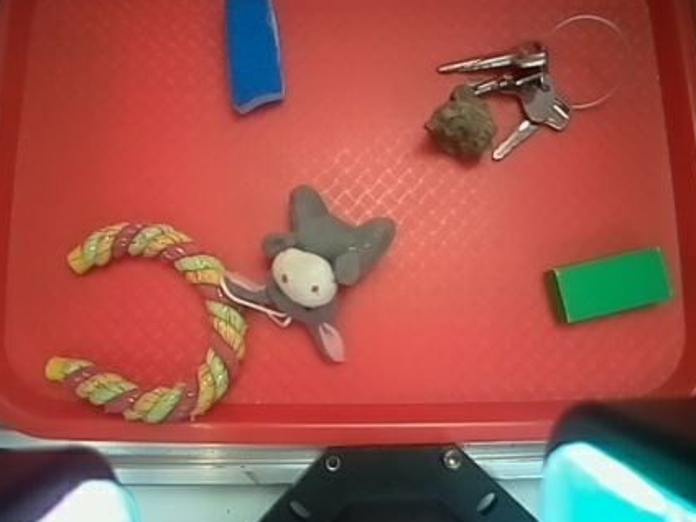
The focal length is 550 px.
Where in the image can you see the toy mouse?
[315, 265]

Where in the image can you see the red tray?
(338, 404)

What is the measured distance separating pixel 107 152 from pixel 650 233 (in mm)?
320

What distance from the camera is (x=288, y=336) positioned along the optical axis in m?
0.30

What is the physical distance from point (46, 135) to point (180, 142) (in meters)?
0.08

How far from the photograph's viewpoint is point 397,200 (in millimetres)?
311

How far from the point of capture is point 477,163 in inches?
12.41

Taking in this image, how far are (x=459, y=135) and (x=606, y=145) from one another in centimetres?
9.2

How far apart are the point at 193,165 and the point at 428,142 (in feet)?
0.45

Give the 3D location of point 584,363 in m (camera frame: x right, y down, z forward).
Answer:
(0.134, 0.057, 0.302)

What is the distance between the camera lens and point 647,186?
1.040 feet

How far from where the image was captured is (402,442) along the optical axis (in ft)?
0.91

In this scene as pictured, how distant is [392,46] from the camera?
0.32 m

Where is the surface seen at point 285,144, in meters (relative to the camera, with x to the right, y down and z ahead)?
(-0.036, -0.067, 0.313)

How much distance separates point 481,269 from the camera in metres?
0.31

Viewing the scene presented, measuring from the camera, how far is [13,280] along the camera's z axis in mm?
300
